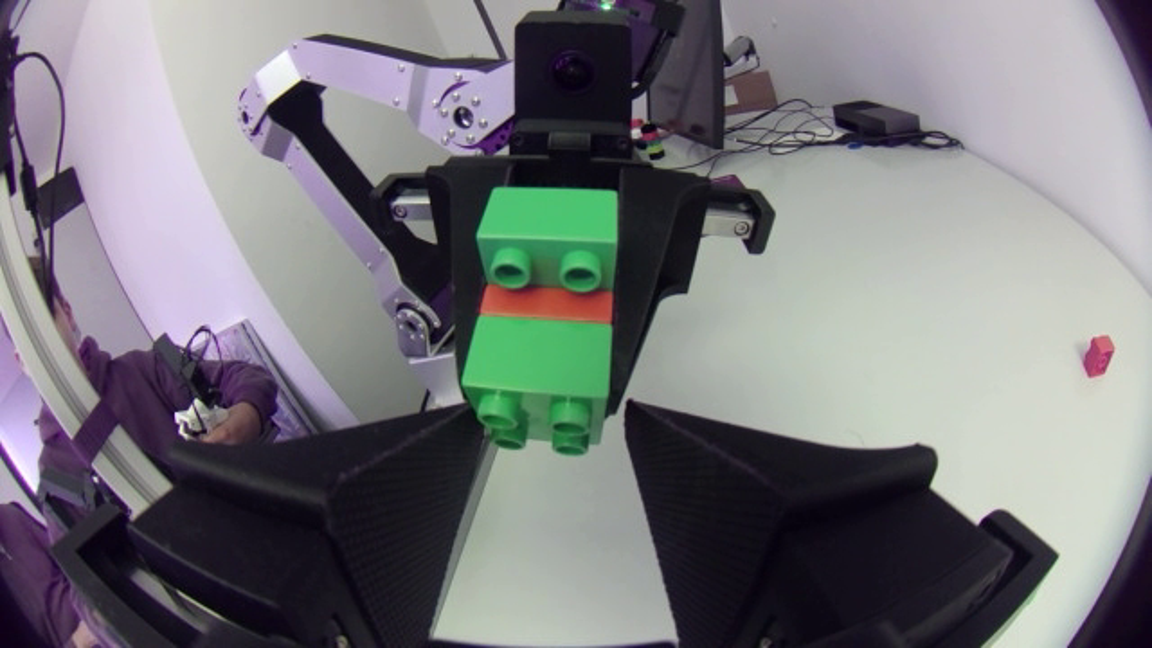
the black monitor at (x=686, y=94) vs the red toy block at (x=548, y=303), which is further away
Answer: The black monitor
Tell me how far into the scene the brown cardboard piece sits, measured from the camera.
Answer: 169 cm
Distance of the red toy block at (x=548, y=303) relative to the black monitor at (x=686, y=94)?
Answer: 92 cm
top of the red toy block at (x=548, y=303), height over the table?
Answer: 23 cm
